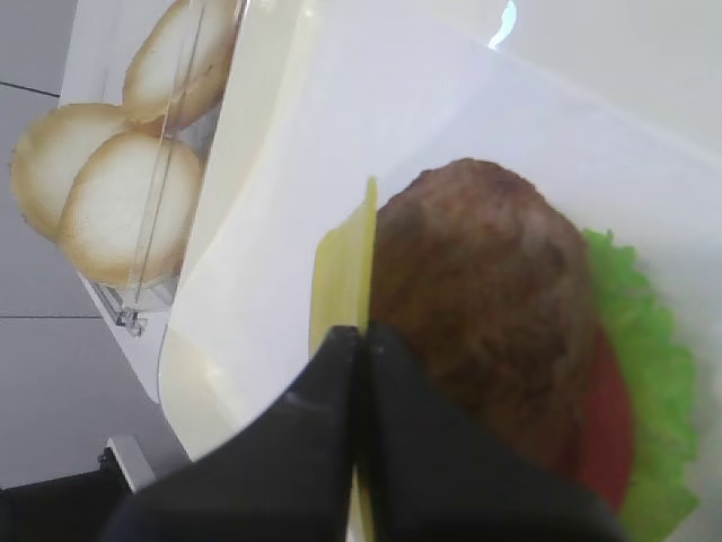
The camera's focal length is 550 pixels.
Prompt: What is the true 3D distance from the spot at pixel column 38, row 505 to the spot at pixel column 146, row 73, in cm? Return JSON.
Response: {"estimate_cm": 35.7}

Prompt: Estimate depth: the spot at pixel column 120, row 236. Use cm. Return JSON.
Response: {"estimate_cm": 30.3}

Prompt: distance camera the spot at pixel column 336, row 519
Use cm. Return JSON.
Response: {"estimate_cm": 5.3}

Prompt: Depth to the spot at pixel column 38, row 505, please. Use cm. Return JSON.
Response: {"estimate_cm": 44.4}

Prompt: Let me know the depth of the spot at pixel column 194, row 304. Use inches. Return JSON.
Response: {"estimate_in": 11.8}

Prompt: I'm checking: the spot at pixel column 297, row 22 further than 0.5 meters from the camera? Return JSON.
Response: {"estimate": false}

